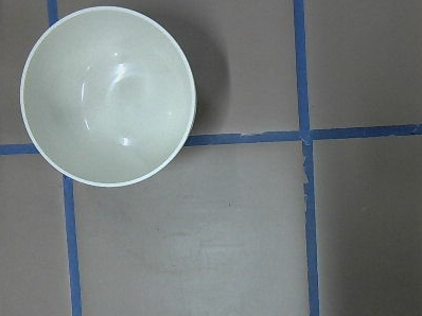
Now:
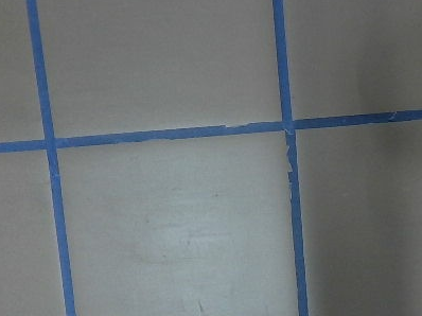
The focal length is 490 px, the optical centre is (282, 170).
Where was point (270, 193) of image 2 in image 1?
[285, 205]
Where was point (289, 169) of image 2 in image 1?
[305, 180]
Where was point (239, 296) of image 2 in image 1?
[248, 310]
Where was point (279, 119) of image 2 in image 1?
[296, 128]
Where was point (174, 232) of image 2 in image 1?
[185, 241]
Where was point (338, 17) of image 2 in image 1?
[361, 25]
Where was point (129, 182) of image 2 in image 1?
[142, 189]
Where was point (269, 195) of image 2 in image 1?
[284, 207]
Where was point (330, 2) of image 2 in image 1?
[352, 10]
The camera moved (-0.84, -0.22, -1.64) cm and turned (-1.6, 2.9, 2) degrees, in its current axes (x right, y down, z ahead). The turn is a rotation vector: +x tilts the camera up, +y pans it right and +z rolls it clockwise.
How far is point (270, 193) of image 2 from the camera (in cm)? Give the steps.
In image 1: (285, 205)
Lens distortion: small
Without the rotation = (285, 205) rotated by (1.6, -2.9, -2) degrees = (261, 192)
Parallax in x = 261 - 270 = -9 px, too small to triangulate
Estimated depth: about 49.4 cm
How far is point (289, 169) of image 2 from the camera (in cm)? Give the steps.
In image 1: (305, 180)
Lens distortion: small
Without the rotation = (305, 180) rotated by (1.6, -2.9, -2) degrees = (280, 166)
Parallax in x = 280 - 289 = -9 px, too small to triangulate
Estimated depth: about 49.1 cm
